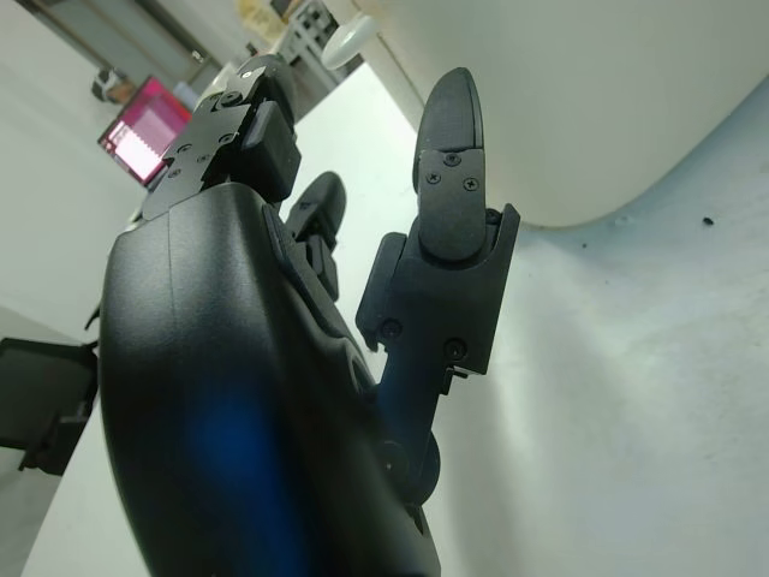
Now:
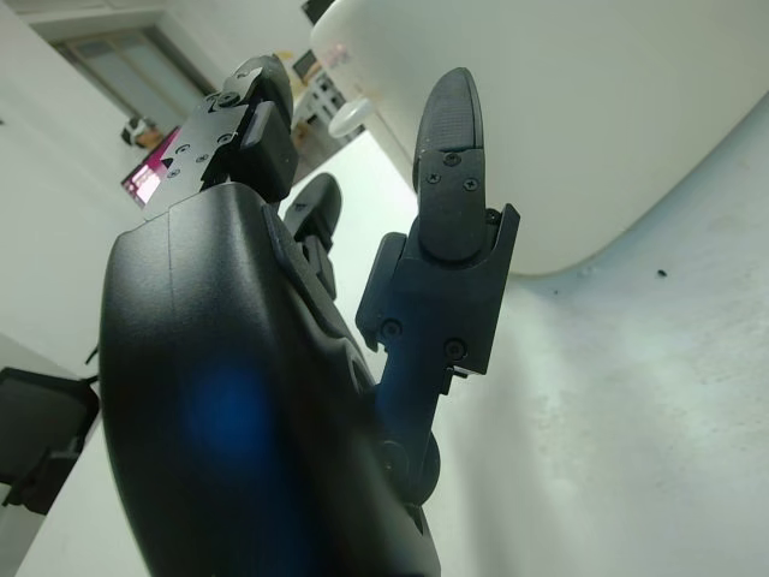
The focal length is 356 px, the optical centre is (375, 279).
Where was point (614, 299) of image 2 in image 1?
[651, 252]
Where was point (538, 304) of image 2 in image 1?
[562, 259]
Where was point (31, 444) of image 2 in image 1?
[40, 410]
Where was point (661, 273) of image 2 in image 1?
[707, 221]
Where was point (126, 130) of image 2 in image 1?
[97, 84]
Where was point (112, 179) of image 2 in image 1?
[90, 139]
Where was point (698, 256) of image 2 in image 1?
[749, 201]
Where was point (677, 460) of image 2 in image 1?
[726, 431]
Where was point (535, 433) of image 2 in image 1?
[562, 400]
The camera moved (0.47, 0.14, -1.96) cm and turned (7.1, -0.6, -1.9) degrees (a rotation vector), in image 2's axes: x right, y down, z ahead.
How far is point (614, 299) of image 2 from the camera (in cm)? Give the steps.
In image 1: (651, 252)
Lens distortion: small
Corrected for the turn = (651, 252) rotated by (-7.1, 0.6, 1.9) degrees = (657, 305)
Parallax in x = 657 - 614 = 43 px
Pixels from centre = 657 - 375 = 282 px
Depth = (focal length * move right - pixels from centre * move ahead) / parallax = (356 * 0.47 - 282 * (-1.96)) / 43 = (167.32 - (-552.72)) / 43 = 720.04 / 43 = 16.7 cm
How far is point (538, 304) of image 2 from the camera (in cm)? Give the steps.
In image 1: (562, 259)
Lens distortion: small
Corrected for the turn = (562, 259) rotated by (-7.1, 0.6, 1.9) degrees = (567, 310)
Parallax in x = 567 - 538 = 29 px
Pixels from centre = 567 - 375 = 192 px
Depth = (focal length * move right - pixels from centre * move ahead) / parallax = (356 * 0.47 - 192 * (-1.96)) / 29 = (167.32 - (-376.32)) / 29 = 543.64 / 29 = 18.7 cm
